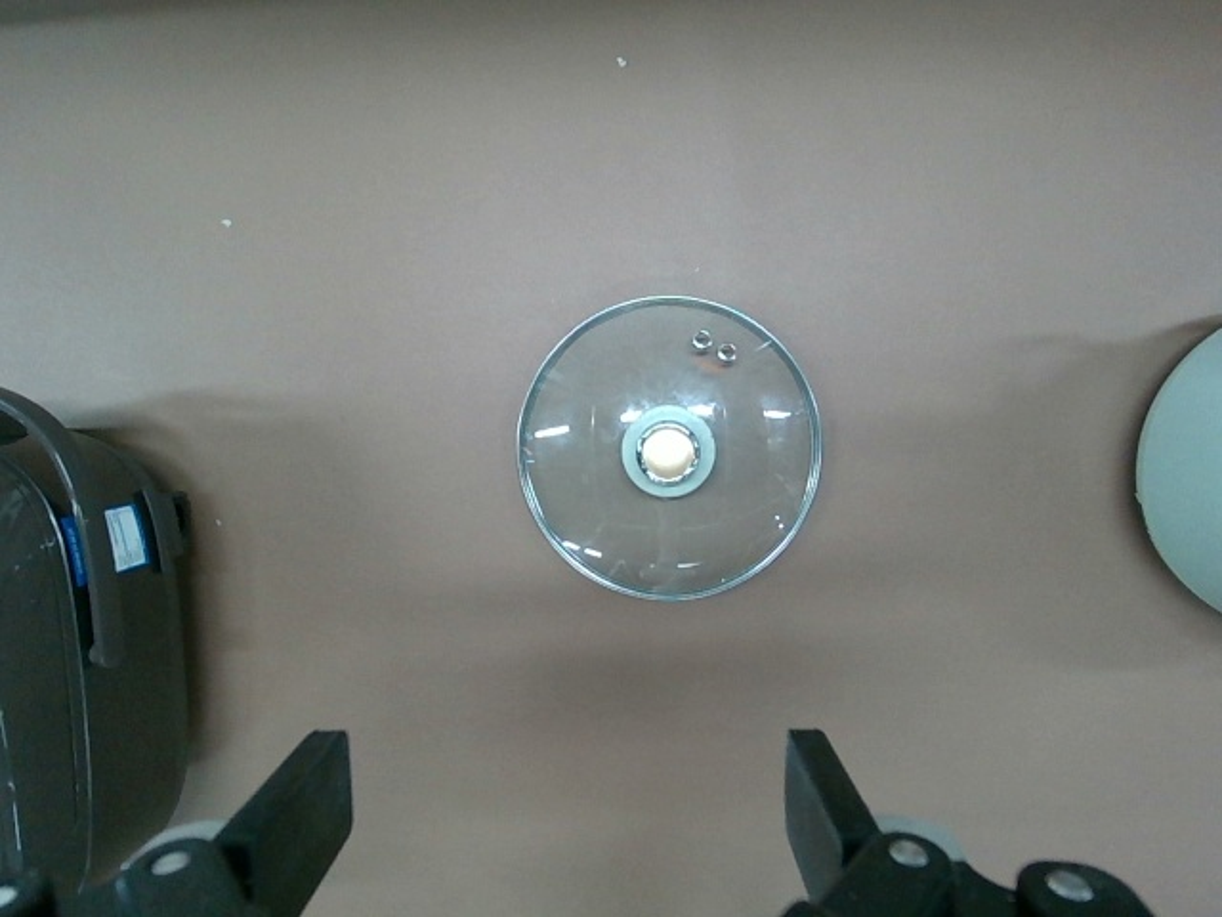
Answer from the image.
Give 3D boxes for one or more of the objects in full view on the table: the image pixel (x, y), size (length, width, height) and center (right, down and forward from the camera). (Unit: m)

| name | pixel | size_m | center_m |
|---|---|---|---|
| glass pot lid | [669, 447] | [0.232, 0.231, 0.045] | [0.042, -0.005, 0.564] |

